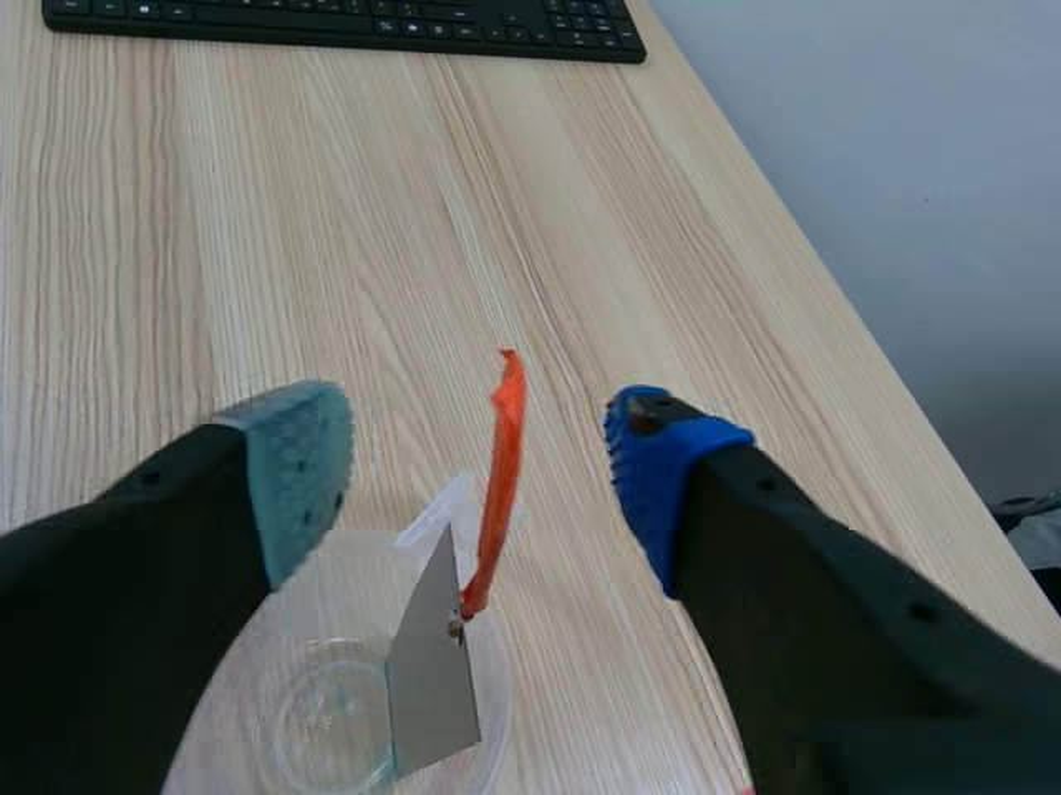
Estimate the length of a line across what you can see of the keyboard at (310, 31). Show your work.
Actual size ≈ 40.1 cm
Opposite edges: (58, 31), (635, 31)
Size in the image = 635 - 58 = 577 px
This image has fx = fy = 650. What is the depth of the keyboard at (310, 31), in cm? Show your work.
Distance = focal length * actual size / size in the image = 650 * 40.1 / 577 = 45.2 cm
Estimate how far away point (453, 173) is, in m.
0.41
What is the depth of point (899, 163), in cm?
63.1
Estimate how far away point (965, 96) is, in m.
0.57
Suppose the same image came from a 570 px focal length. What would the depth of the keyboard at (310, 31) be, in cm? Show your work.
Distance = focal length * actual size / size in the image = 570 * 40.1 / 577 = 39.6 cm
